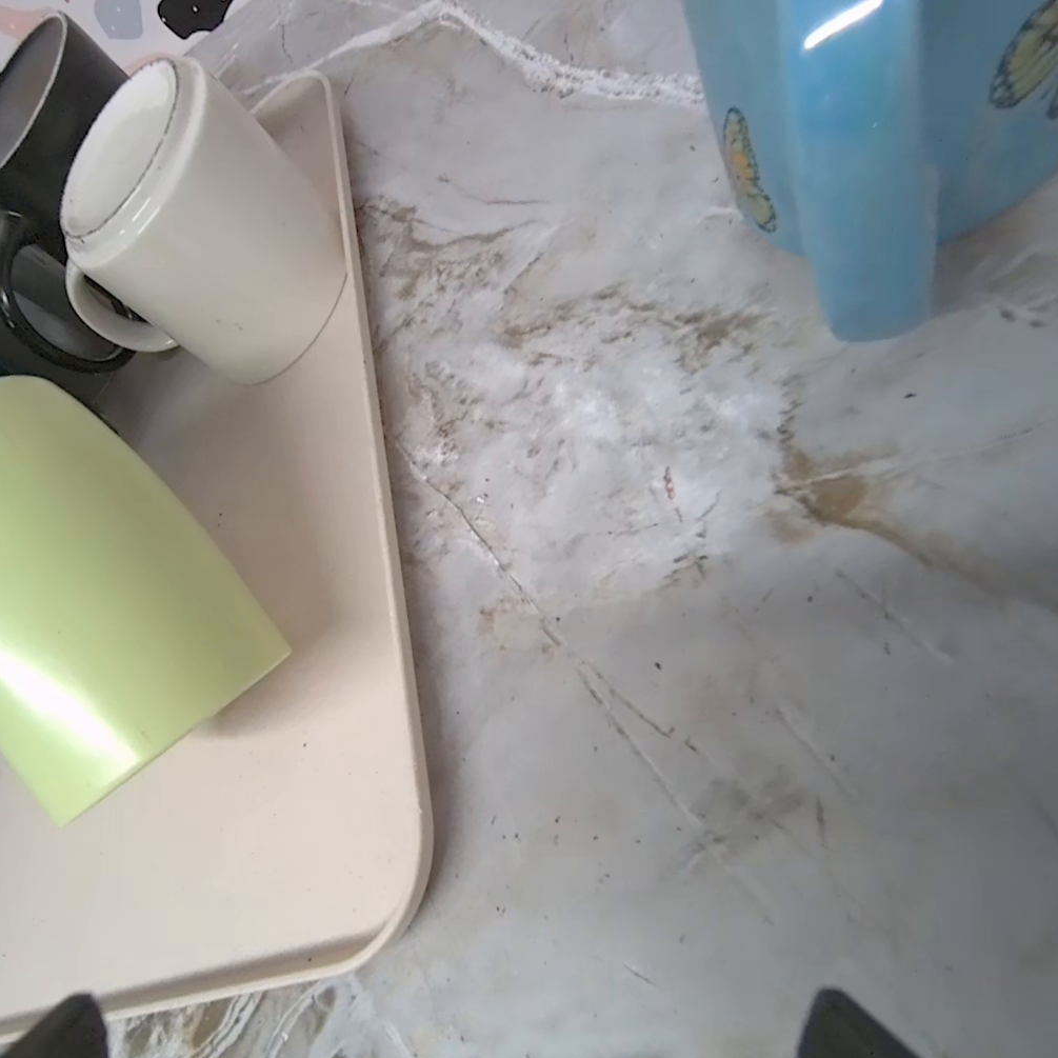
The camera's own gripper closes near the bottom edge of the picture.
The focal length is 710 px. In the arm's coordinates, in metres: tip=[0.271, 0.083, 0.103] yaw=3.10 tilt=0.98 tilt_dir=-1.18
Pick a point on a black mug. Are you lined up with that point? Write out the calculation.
Black mug: pixel (60, 76)
Where the gripper would land, going straight down: (663, 994)
Offset right in the image ≈ -0.172 m
Offset up in the image ≈ 0.298 m
Image right, in the arm's axes = (cos(yaw), sin(yaw)) = (cos(3.10), sin(3.10)) = (-0.999, 0.042)
Image up, in the arm's axes = (-sin(yaw), cos(yaw)) = (-0.042, -0.999)
Move = offset right × image right + offset up × image up = -0.172 × (-0.999, 0.042) + 0.298 × (-0.042, -0.999) = (0.159, -0.305) m
Target = tip + move = (0.271, 0.083) + (0.159, -0.305) = (0.430, -0.222) m
Length of the move = √(0.159² + (-0.305)²) = 0.344 m
Lined up (within 0.02 m)? 0.344 ≥ 0.02, so no
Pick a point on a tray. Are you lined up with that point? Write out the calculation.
Tray: pixel (242, 871)
Where the gripper would land, going straight down: (663, 994)
Offset right in the image ≈ -0.141 m
Offset up in the image ≈ 0.030 m
Image right, in the arm's axes = (cos(yaw), sin(yaw)) = (cos(3.10), sin(3.10)) = (-0.999, 0.042)
Image up, in the arm's axes = (-sin(yaw), cos(yaw)) = (-0.042, -0.999)
Move = offset right × image right + offset up × image up = -0.141 × (-0.999, 0.042) + 0.030 × (-0.042, -0.999) = (0.140, -0.036) m
Target = tip + move = (0.271, 0.083) + (0.140, -0.036) = (0.411, 0.047) m
Length of the move = √(0.140² + (-0.036)²) = 0.145 m
Lined up (within 0.02 m)? 0.145 ≥ 0.02, so no
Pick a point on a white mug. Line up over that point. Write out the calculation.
White mug: pixel (200, 230)
Where the gripper would land, going straight down: (663, 994)
Offset right in the image ≈ -0.118 m
Offset up in the image ≈ 0.225 m
Image right, in the arm's axes = (cos(yaw), sin(yaw)) = (cos(3.10), sin(3.10)) = (-0.999, 0.042)
Image up, in the arm's axes = (-sin(yaw), cos(yaw)) = (-0.042, -0.999)
Move = offset right × image right + offset up × image up = -0.118 × (-0.999, 0.042) + 0.225 × (-0.042, -0.999) = (0.108, -0.230) m
Target = tip + move = (0.271, 0.083) + (0.108, -0.230) = (0.379, -0.147) m
Length of the move = √(0.108² + (-0.230)²) = 0.254 m
Lined up before the move (within 0.02 m)? 0.254 ≥ 0.02, so no
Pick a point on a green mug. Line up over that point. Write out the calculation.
Green mug: pixel (95, 624)
Where the gripper would land, going straight down: (663, 994)
Offset right in the image ≈ -0.111 m
Offset up in the image ≈ 0.079 m
Image right, in the arm's axes = (cos(yaw), sin(yaw)) = (cos(3.10), sin(3.10)) = (-0.999, 0.042)
Image up, in the arm's axes = (-sin(yaw), cos(yaw)) = (-0.042, -0.999)
Move = offset right × image right + offset up × image up = -0.111 × (-0.999, 0.042) + 0.079 × (-0.042, -0.999) = (0.108, -0.084) m
Target = tip + move = (0.271, 0.083) + (0.108, -0.084) = (0.379, -0.001) m
Length of the move = √(0.108² + (-0.084)²) = 0.137 m
Lined up before the move (within 0.02 m)? 0.137 ≥ 0.02, so no
